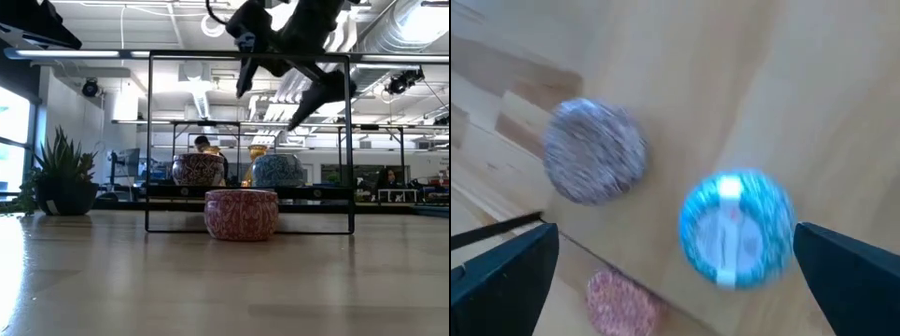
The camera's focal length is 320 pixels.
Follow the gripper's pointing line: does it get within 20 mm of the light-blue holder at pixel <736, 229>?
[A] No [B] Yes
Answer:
A
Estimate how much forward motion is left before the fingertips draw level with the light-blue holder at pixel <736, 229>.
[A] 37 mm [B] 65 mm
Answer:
A
